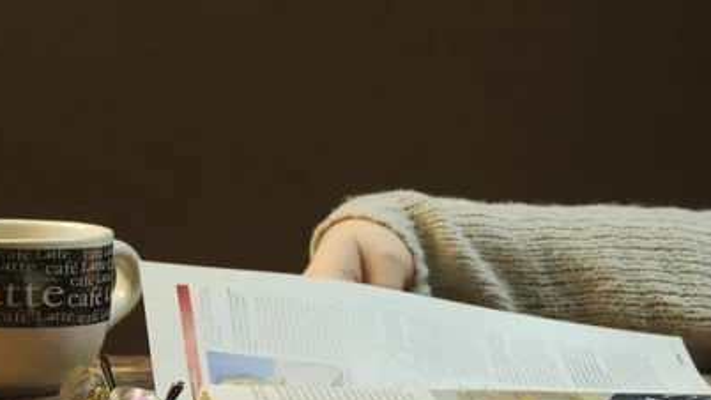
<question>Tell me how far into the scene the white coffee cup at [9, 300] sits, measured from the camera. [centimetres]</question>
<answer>Roughly 98.8 centimetres from the viewpoint.</answer>
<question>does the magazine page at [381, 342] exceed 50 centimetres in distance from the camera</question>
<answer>Yep.</answer>
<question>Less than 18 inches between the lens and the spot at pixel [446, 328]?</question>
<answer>Nope.</answer>
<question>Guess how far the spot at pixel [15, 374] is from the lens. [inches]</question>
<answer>Its depth is about 39.5 inches.</answer>
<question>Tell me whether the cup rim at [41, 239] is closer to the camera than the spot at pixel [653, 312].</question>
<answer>Yep.</answer>
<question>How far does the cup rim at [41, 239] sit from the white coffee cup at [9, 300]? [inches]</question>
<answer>About 1.6 inches.</answer>
